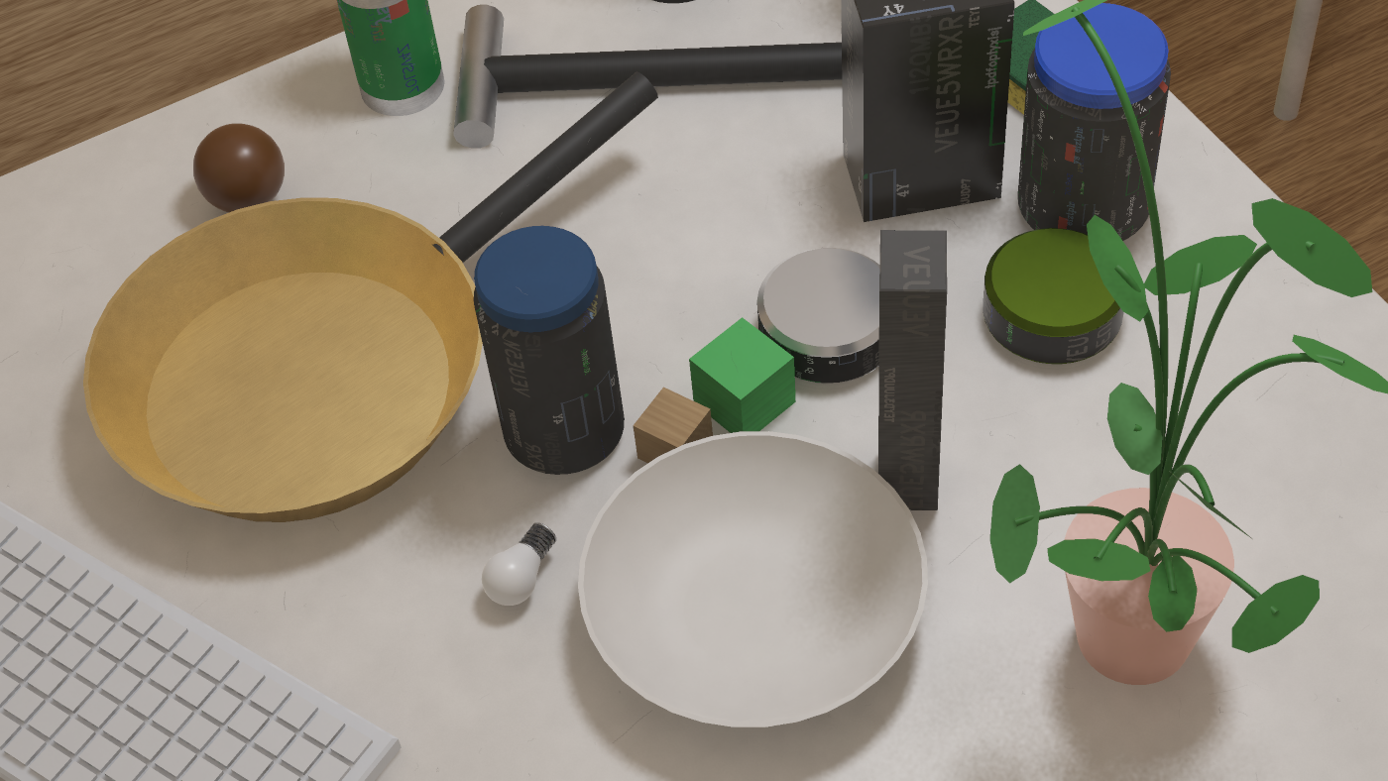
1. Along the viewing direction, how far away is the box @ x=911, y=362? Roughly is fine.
About 4 ft
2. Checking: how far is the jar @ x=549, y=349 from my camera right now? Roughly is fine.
About 4 ft
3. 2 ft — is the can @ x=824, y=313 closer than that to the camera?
No
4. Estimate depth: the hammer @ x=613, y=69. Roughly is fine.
About 5 ft
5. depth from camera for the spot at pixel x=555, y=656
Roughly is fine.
About 4 ft
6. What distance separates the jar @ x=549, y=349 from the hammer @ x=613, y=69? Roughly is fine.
About 1 ft
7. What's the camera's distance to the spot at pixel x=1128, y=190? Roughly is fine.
About 4 ft
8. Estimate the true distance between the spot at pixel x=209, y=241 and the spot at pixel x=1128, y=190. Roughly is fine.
About 2 ft
